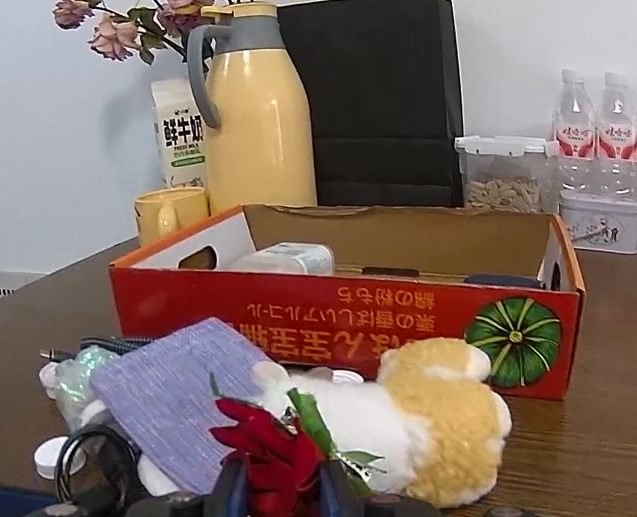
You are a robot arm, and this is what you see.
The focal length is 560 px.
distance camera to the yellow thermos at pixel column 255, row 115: 654 millimeters
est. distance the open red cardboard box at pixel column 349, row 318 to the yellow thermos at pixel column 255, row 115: 384 millimeters
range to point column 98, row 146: 1092 millimeters
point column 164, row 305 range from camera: 391 millimeters
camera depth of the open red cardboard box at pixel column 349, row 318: 346 millimeters
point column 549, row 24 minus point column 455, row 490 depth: 487 millimeters
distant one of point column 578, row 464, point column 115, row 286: point column 115, row 286
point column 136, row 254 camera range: 429 millimeters
